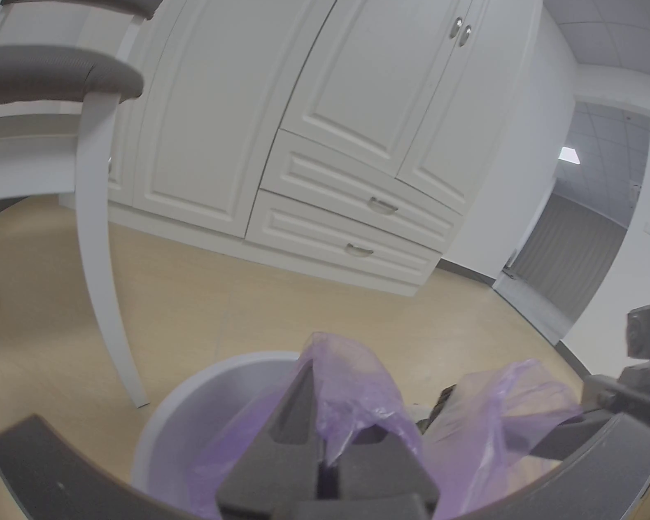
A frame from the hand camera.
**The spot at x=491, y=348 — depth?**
82.9 cm

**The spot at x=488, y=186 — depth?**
134.6 cm

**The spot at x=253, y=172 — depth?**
57.2 cm

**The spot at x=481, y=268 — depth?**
180.4 cm

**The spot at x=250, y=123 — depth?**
49.9 cm

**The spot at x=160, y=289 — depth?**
45.6 cm

